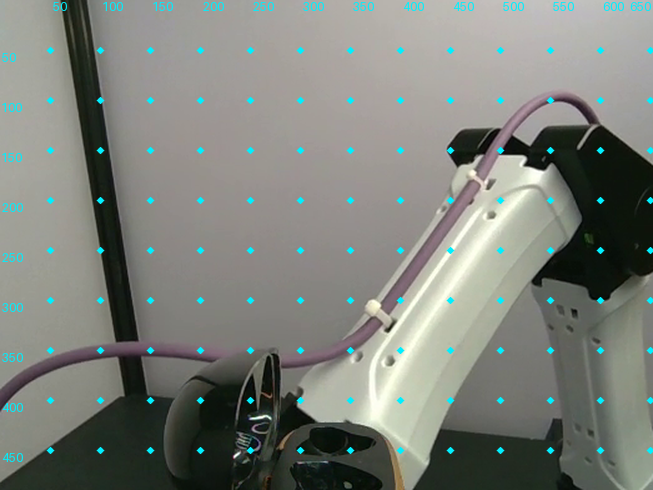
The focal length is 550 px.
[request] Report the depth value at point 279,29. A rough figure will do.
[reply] Roughly 0.78 m from the viewpoint.
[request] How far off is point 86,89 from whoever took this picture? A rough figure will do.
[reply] That's 0.88 m.
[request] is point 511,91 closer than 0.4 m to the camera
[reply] nope
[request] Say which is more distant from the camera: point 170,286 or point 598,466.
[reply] Point 170,286, it's more distant.
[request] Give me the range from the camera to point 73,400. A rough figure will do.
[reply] Roughly 0.89 m.
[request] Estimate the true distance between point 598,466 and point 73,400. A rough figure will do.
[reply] About 0.79 m, straight-line.
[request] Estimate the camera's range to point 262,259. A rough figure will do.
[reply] Its depth is about 0.88 m.
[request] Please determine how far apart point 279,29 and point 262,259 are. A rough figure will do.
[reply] They're about 0.35 m apart.
